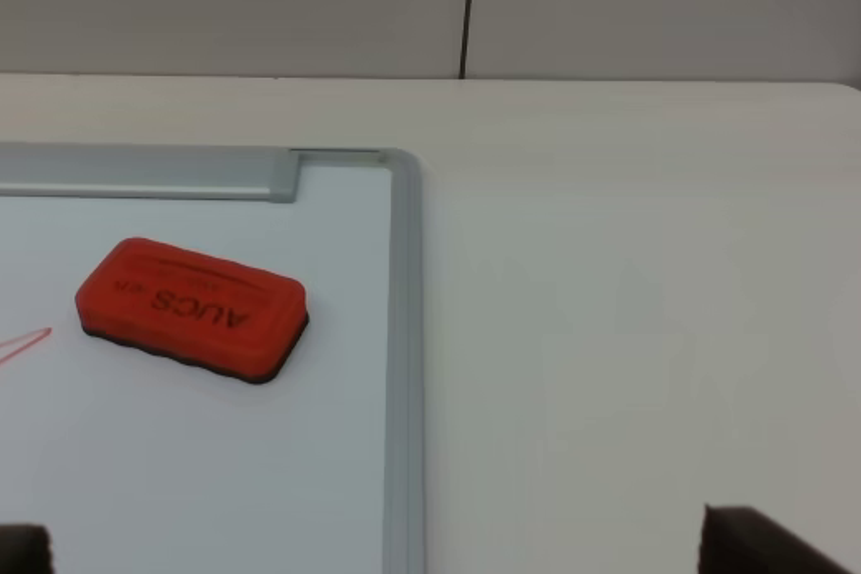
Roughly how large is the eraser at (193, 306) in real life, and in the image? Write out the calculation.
True size ≈ 10.3 cm
Edges: (89, 276), (298, 338)
Apparent size = √((298 - 89)² + (338 - 276)²) = 218 px
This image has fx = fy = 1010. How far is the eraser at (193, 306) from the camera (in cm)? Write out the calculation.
Distance = focal length × true size / apparent size = 1010 × 10.3 / 218 = 47.7 cm
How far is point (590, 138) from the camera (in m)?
0.590
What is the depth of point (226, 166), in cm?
56.4
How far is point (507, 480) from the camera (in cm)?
42.2
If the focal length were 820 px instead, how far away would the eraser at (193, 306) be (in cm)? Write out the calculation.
Distance = focal length × true size / apparent size = 820 × 10.3 / 218 = 38.7 cm
